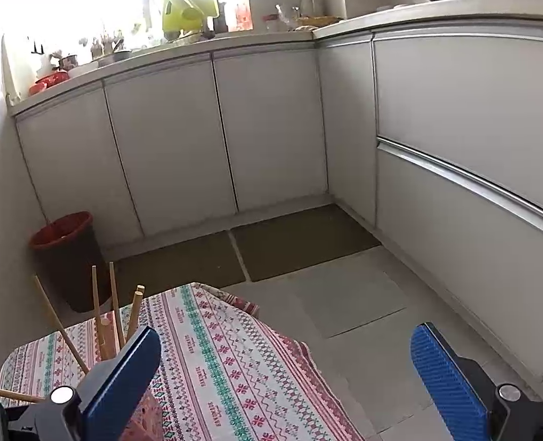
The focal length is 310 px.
estimated depth of the tablecloth at x=272, y=440: 30.0 cm
measured depth of the point at x=431, y=406: 51.2 cm
the tiled floor at x=358, y=308 distance to camera: 81.9 cm
the point at x=469, y=69 distance from viewpoint: 46.7 cm
